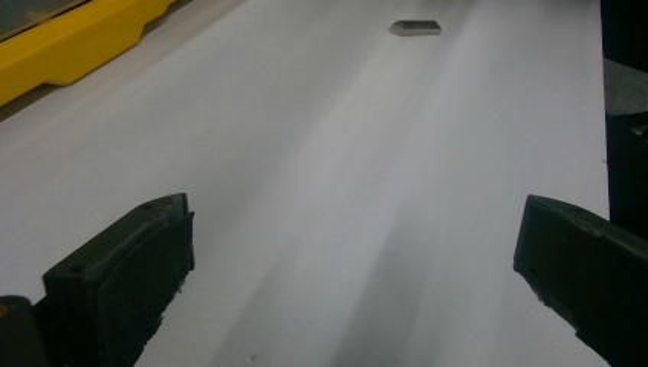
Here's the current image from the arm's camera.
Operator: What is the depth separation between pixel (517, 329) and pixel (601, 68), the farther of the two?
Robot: 12.2 centimetres
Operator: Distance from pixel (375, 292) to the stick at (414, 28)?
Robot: 20.0 centimetres
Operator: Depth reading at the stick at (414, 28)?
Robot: 24.7 centimetres
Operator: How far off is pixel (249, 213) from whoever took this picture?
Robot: 15.1 centimetres
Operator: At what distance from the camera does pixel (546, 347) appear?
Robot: 13.3 centimetres
